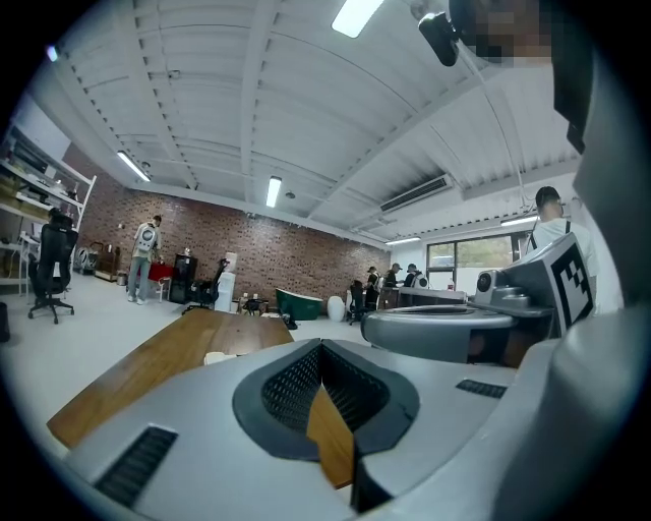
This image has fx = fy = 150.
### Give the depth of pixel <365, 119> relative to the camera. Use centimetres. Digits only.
131.8

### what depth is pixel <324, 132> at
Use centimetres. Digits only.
158.8

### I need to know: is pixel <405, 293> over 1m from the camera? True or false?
True

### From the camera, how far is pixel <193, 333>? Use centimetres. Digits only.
50.5

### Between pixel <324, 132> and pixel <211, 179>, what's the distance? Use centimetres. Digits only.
270.9

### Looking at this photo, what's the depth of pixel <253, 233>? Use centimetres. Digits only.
343.2

